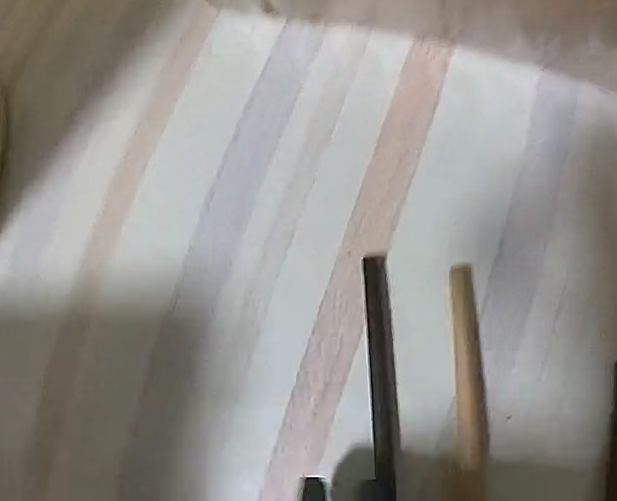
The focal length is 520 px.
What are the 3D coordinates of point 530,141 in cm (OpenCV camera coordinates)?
(6.0, -3.3, 13.4)

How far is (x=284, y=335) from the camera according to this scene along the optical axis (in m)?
0.136

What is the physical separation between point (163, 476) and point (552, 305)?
116mm

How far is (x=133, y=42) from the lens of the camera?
184 millimetres

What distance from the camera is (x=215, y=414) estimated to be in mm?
135

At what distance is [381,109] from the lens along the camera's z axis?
0.148 meters

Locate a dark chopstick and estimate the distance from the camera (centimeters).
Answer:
(376, 361), 12.8 centimeters

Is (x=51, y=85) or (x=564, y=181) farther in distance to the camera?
(x=51, y=85)

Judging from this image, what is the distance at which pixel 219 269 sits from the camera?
0.147m

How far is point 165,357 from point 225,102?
8.1 cm

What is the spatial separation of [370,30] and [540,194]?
0.074 metres

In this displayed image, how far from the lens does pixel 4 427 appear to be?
15.5 cm

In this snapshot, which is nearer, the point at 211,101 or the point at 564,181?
the point at 564,181

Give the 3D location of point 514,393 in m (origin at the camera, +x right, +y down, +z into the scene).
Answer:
(0.050, 0.034, 0.117)

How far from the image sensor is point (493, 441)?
11.5 centimetres

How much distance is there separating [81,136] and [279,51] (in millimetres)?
77

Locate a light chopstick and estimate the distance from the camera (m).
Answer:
(472, 394), 0.120 m

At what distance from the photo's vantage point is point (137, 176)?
16.4cm

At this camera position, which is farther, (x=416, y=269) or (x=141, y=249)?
(x=141, y=249)
